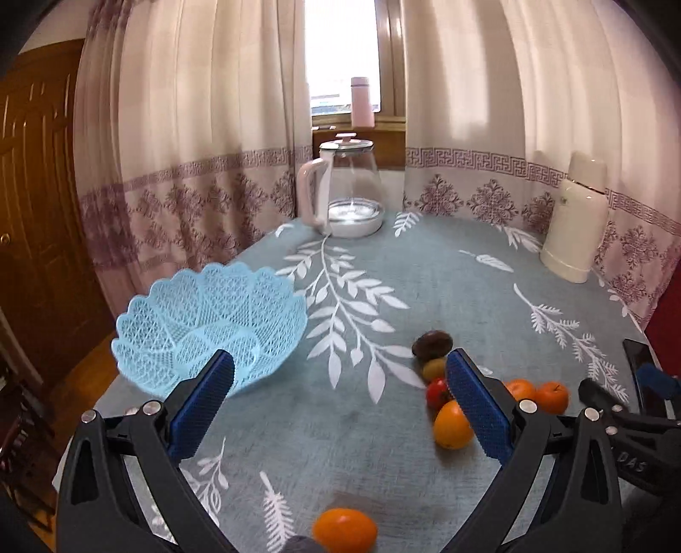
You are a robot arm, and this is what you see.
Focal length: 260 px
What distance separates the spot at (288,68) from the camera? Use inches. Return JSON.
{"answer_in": 22.0}
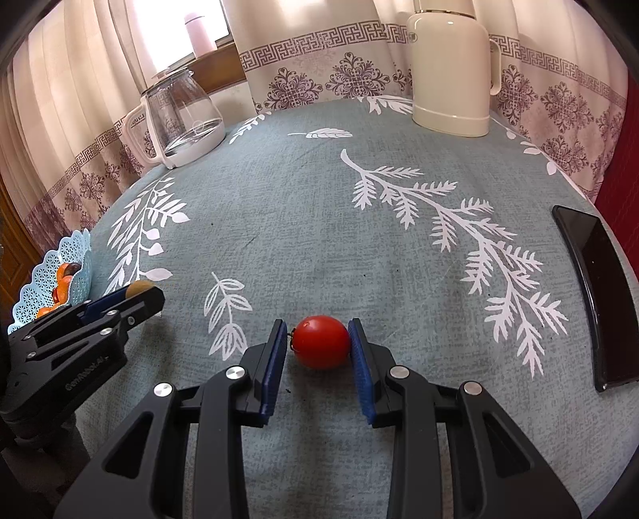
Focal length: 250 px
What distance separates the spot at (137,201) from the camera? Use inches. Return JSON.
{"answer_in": 13.4}
